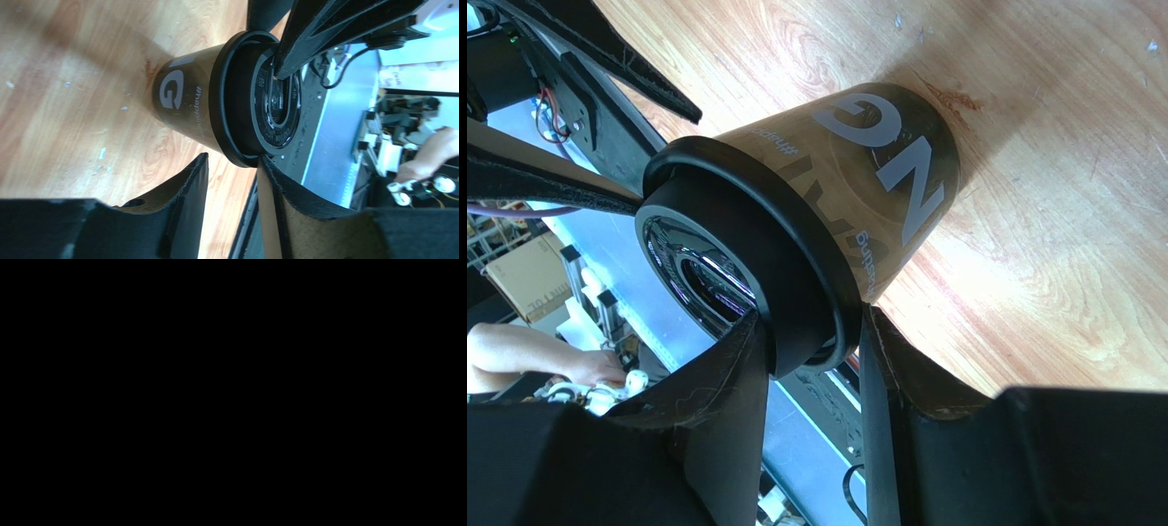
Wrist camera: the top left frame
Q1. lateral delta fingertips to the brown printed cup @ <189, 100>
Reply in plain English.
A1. The off-center distance of the brown printed cup @ <189, 100> from the gripper centerline is 2.7 cm to the left.

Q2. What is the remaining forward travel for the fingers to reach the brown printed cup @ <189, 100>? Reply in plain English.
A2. In the pointing direction, the distance still to close between the jaws and the brown printed cup @ <189, 100> is 2.7 cm.

